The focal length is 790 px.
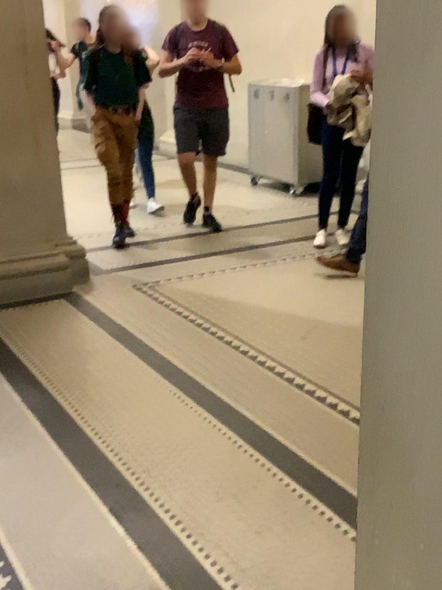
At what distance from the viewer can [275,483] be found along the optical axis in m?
2.69

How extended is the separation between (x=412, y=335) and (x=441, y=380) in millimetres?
66

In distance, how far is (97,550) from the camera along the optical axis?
7.77 ft

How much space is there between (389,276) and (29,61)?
4.04 metres

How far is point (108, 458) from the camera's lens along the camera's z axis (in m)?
2.91

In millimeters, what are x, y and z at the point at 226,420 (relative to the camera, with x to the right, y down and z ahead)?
(23, 505, 3168)

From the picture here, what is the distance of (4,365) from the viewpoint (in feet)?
12.5

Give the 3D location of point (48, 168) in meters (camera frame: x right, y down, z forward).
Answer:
(-1.03, -0.75, 4.82)

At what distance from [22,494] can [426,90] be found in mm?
2209

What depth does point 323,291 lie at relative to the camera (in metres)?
4.73

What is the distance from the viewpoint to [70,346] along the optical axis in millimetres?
4031

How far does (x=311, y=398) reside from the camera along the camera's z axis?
3336 millimetres

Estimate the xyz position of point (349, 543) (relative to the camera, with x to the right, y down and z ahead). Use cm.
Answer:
(39, 76, 238)

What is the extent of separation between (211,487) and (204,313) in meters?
1.82

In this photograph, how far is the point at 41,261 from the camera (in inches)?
191

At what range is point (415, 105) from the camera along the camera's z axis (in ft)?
2.98
